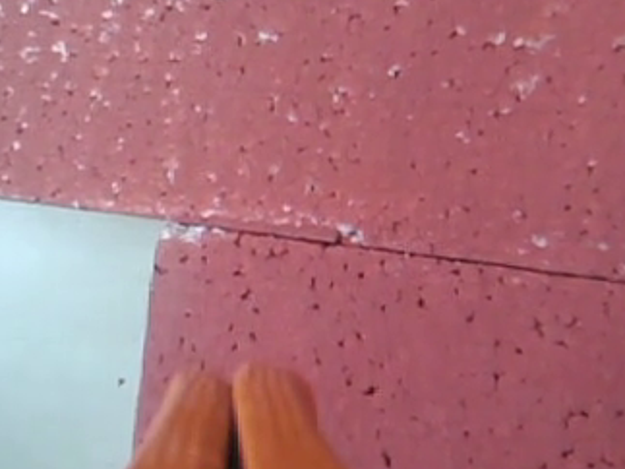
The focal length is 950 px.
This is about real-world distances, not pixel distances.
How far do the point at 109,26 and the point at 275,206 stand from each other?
0.057 m

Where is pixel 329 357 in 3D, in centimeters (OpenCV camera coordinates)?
(0.4, 2.6, 20.3)

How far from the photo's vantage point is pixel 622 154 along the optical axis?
18.8 cm

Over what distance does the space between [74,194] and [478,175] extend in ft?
0.299

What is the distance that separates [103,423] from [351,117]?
0.121 meters

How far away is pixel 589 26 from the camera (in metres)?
0.189

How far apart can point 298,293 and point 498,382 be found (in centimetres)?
4.4

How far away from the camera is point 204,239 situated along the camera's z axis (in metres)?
0.209

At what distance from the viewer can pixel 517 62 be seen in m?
0.192

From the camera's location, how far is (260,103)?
0.675ft

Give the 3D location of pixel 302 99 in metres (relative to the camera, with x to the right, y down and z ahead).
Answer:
(-0.002, -0.029, 0.203)

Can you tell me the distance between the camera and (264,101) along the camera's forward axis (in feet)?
0.674

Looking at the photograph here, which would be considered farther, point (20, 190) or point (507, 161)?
point (20, 190)

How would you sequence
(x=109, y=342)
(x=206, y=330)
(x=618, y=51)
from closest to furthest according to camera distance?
(x=618, y=51) → (x=206, y=330) → (x=109, y=342)

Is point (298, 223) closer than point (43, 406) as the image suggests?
Yes

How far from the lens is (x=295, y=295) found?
204 mm

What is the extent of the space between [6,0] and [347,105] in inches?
3.42

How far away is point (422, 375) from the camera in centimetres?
19.8

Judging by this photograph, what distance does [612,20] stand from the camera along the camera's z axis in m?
0.188

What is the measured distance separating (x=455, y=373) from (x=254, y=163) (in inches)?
2.38

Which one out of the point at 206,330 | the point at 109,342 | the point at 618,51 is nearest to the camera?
the point at 618,51

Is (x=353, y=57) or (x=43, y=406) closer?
(x=353, y=57)

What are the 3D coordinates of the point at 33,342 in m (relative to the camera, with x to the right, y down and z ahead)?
(-0.079, 0.031, 0.269)
